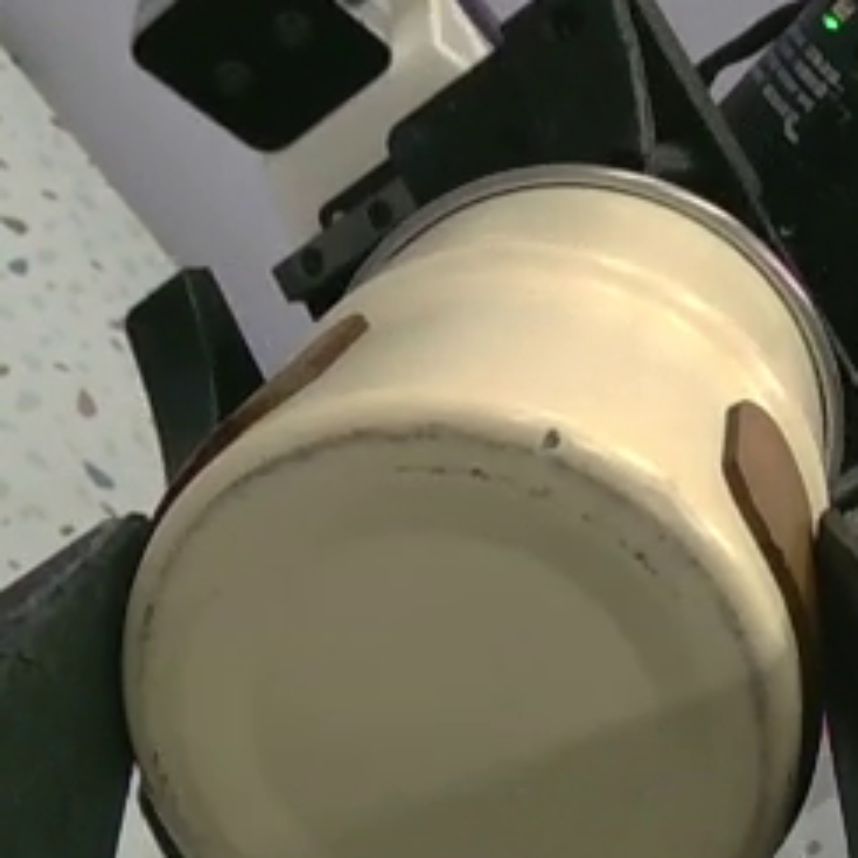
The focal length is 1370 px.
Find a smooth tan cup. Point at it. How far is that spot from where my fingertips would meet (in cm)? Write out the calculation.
Where the fingertips would meet: at (493, 531), depth ≈ 14.8 cm
Smooth tan cup: at (471, 698), depth ≈ 12.1 cm
Forward = object depth - fingertip depth = 12.1 - 14.8 = -2.7 cm
Right of the fingertips ≈ -0.1 cm
Down from the fingertips ≈ 1.1 cm
Distance = √(forward² + right² + down²) = √((-2.7)² + (-0.1)² + 1.1²) = 2.9 cm
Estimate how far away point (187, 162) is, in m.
1.009
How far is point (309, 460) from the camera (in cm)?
11.9
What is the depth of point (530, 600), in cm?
11.9
